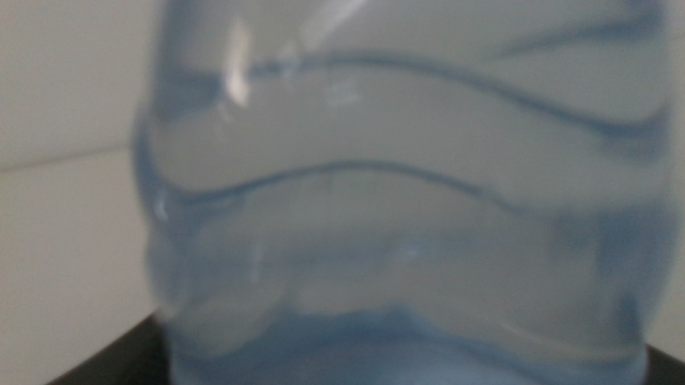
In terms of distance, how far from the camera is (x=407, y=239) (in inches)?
8.70

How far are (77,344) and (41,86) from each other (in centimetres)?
15.1

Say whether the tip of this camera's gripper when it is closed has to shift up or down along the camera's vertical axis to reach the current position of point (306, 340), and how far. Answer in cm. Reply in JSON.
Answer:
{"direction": "down", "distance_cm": 2.1}

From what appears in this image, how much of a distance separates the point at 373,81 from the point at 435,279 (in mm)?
149

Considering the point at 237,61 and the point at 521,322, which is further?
the point at 237,61

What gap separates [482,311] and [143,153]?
197 millimetres

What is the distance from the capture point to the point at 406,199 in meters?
0.242

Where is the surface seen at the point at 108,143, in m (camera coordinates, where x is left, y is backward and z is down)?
(0.139, -0.282, -0.030)

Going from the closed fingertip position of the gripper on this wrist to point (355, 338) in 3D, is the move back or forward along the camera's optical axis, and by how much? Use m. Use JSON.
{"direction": "forward", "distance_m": 0.045}

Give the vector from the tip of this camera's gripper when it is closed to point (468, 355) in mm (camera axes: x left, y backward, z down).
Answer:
(-35, -39, 24)

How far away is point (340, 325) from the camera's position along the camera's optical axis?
171mm

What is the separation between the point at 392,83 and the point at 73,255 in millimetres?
199

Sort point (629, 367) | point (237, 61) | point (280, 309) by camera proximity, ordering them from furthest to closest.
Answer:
point (237, 61)
point (280, 309)
point (629, 367)

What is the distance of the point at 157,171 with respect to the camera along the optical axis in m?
0.260

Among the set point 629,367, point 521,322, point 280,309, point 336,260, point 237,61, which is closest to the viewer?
point 629,367

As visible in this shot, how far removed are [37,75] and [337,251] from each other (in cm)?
18.1

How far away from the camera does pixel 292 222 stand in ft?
0.759

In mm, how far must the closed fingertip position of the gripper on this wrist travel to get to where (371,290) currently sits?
79

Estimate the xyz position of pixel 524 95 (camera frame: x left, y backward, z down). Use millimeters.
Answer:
(-109, -300, -61)

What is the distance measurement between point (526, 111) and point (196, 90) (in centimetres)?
19.5

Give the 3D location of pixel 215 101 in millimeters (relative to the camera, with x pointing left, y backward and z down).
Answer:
(78, -287, -56)

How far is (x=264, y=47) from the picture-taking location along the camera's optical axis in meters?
0.288

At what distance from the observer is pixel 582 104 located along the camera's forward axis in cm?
29.1

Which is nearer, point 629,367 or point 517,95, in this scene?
point 629,367

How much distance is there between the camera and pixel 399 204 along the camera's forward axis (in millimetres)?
239

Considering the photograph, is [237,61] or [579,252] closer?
[579,252]

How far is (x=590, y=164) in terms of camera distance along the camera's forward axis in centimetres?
25.4
